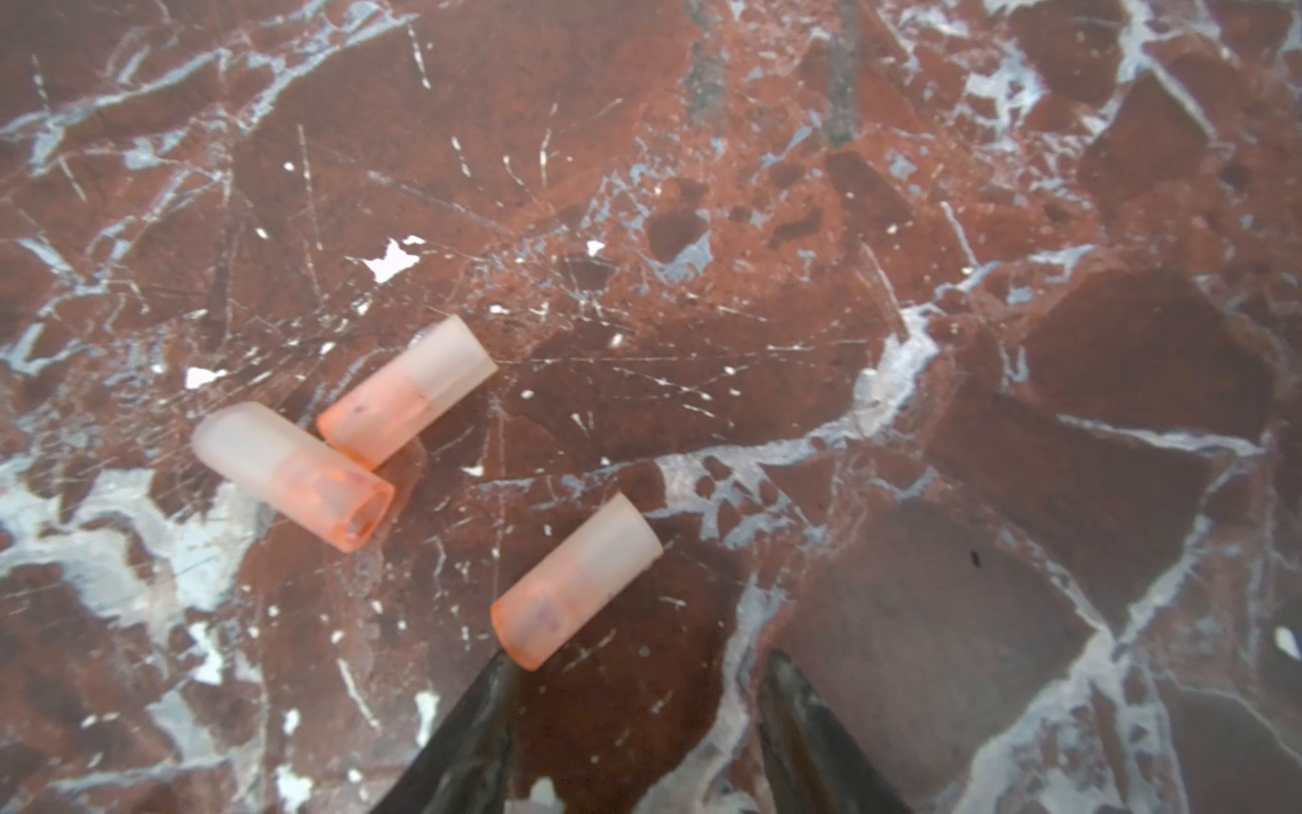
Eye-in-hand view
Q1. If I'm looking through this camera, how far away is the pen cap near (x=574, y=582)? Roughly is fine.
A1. Looks like 10 centimeters.

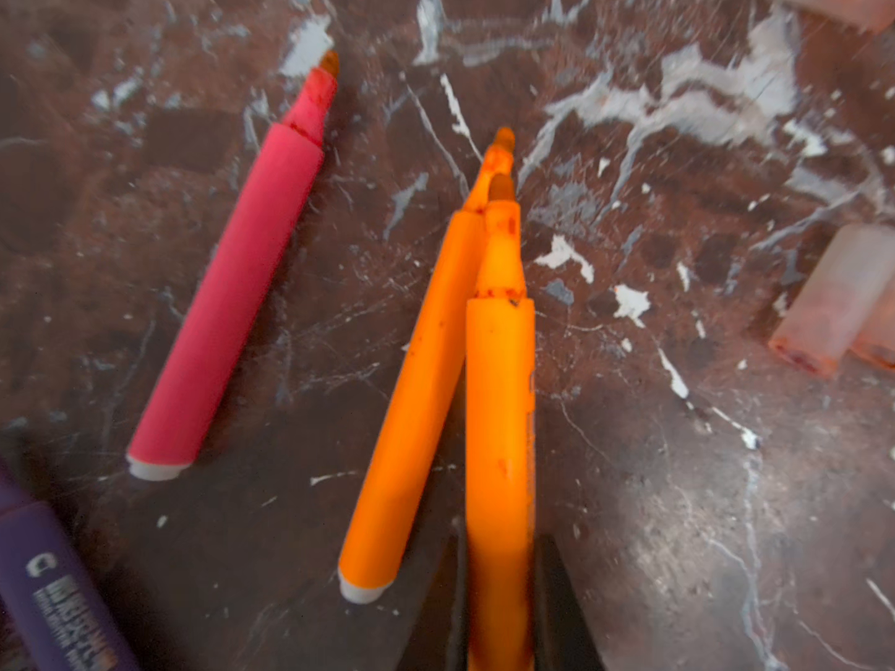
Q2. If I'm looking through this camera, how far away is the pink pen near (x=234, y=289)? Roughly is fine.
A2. Looks like 12 centimeters.

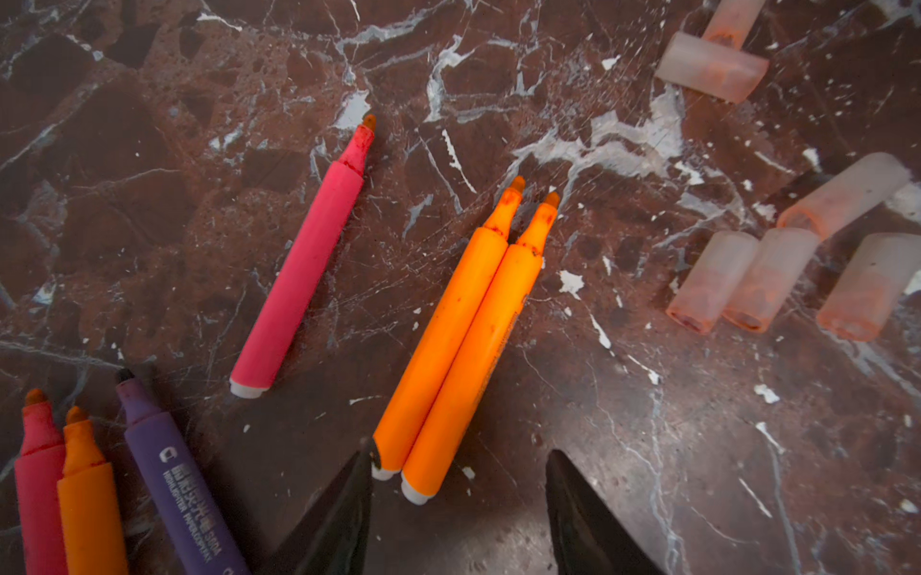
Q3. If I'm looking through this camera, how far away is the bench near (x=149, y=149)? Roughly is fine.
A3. Looks like 16 centimeters.

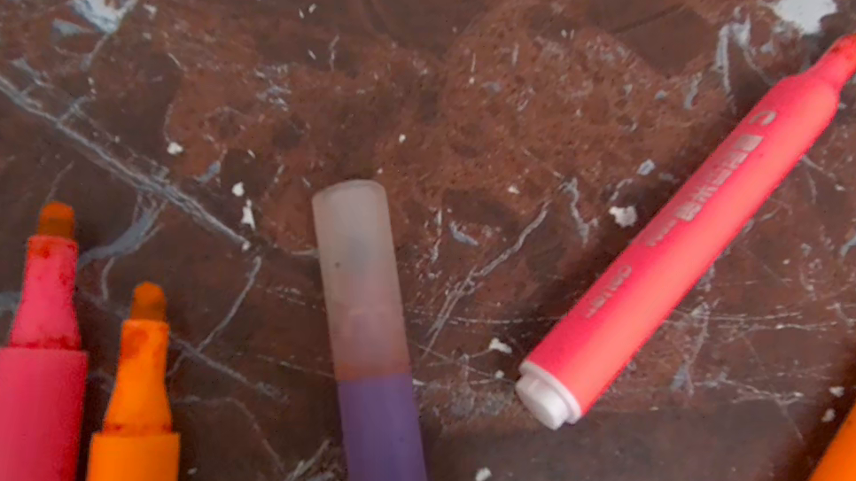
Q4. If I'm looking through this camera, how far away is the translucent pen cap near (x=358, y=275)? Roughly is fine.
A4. Looks like 12 centimeters.

